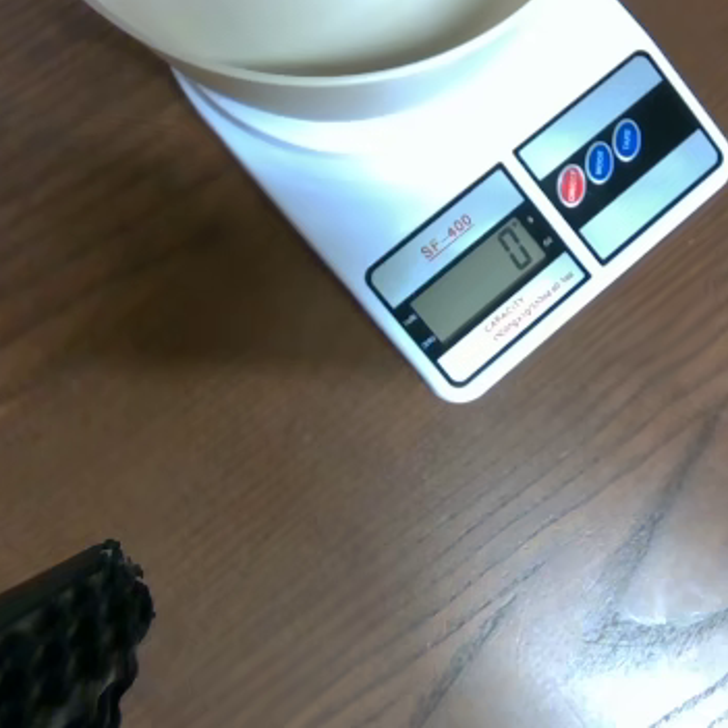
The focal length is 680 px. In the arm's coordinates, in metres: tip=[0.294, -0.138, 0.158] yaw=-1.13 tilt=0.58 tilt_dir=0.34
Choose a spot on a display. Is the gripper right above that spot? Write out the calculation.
Display: pixel (507, 254)
Where the gripper would land: (425, 495)
Gap right in the image ≈ 0.028 m
Gap up in the image ≈ 0.091 m
Image right, in the arm's axes = (cos(yaw), sin(yaw)) = (cos(-1.13), sin(-1.13)) = (0.427, -0.904)
Image up, in the arm's axes = (-sin(yaw), cos(yaw)) = (0.904, 0.427)
Move = gap right · image right + gap up · image up = 0.028 · (0.427, -0.904) + 0.091 · (0.904, 0.427) = (0.094, 0.014) m
New position = tip + move = (0.294, -0.138) + (0.094, 0.014) = (0.388, -0.124) m
Distance to move = √(0.094² + 0.014²) = 0.095 m
Lined up (within 0.02 m)? 0.095 ≥ 0.02, so no
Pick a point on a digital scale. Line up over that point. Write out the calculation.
Digital scale: pixel (480, 202)
Where the gripper would land: (425, 495)
Gap right in the image ≈ 0.018 m
Gap up in the image ≈ 0.109 m
Image right, in the arm's axes = (cos(yaw), sin(yaw)) = (cos(-1.13), sin(-1.13)) = (0.427, -0.904)
Image up, in the arm's axes = (-sin(yaw), cos(yaw)) = (0.904, 0.427)
Move = gap right · image right + gap up · image up = 0.018 · (0.427, -0.904) + 0.109 · (0.904, 0.427) = (0.106, 0.030) m
New position = tip + move = (0.294, -0.138) + (0.106, 0.030) = (0.400, -0.108) m
Distance to move = √(0.106² + 0.030²) = 0.110 m
Lined up already (within 0.02 m)? 0.110 ≥ 0.02, so no
